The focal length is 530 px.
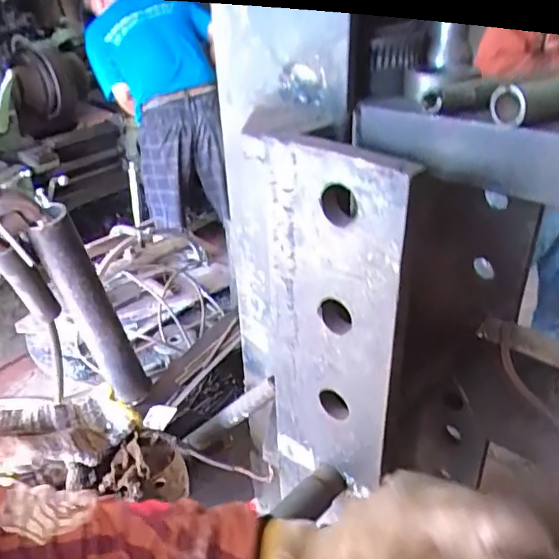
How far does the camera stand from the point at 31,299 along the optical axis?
24.64 inches

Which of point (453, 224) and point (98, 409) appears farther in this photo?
point (453, 224)

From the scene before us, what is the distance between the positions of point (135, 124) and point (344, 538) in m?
2.351

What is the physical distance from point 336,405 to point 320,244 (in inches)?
6.06

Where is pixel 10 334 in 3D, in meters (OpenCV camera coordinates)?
(-1.036, 0.213, 2.058)

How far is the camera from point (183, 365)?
80.2cm

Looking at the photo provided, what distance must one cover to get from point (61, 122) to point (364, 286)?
7.903 feet

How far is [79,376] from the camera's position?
859mm

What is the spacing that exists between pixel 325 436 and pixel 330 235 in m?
0.209

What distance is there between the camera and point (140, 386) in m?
0.754

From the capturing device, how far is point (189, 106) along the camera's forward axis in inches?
76.39

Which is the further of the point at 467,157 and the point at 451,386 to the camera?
the point at 451,386

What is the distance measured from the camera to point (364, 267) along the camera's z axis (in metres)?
0.380

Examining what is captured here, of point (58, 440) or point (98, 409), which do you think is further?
point (98, 409)

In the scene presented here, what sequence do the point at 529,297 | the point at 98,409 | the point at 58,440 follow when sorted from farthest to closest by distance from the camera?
the point at 529,297 → the point at 98,409 → the point at 58,440

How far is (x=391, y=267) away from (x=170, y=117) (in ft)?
6.162

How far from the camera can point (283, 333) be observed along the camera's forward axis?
0.475 meters

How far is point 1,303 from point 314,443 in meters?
1.864

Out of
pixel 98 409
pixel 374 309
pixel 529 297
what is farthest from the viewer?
pixel 529 297

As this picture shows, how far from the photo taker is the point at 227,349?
80.7cm

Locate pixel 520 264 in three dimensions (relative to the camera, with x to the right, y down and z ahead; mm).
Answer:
(291, -19, 645)

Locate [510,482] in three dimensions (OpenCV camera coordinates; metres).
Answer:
(0.689, 0.606, 1.592)

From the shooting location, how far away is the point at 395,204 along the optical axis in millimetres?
343
